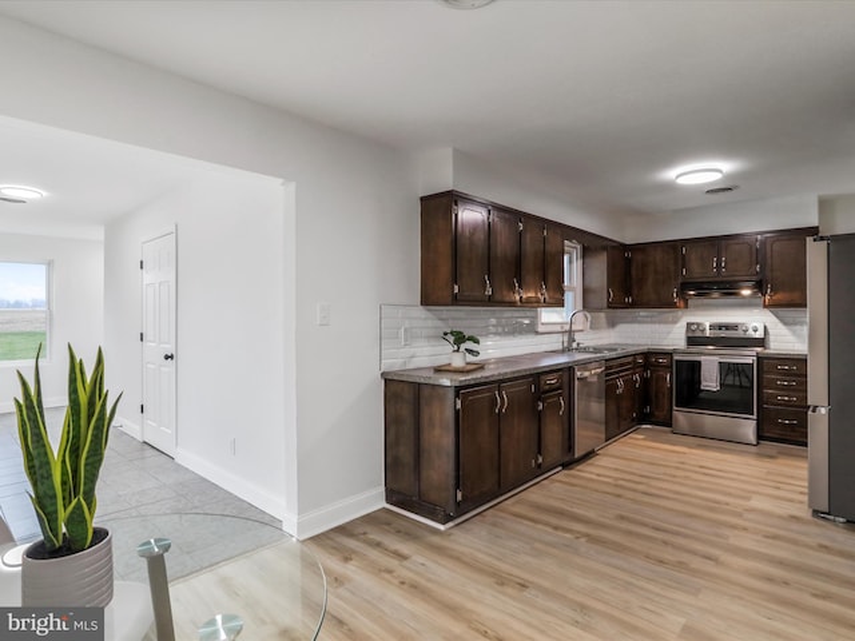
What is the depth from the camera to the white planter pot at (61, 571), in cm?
100.1
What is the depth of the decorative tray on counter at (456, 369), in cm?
348.8
